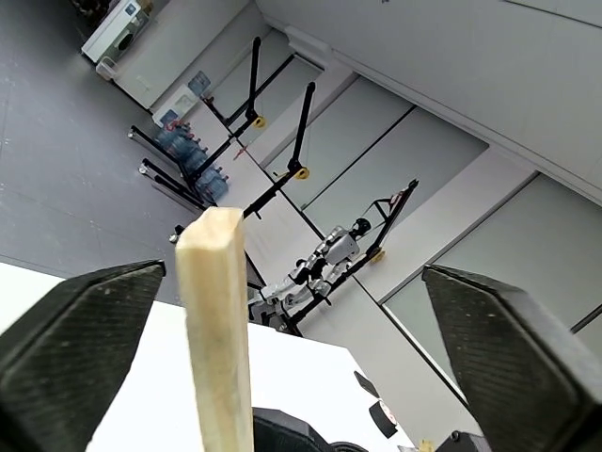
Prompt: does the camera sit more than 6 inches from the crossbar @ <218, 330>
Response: No

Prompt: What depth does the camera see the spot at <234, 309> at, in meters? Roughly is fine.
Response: 0.07

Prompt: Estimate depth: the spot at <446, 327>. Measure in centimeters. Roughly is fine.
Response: 8

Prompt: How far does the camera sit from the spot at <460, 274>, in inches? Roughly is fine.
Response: 3

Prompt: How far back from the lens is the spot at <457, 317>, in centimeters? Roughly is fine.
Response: 8

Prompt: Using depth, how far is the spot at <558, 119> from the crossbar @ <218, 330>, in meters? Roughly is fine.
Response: 2.51

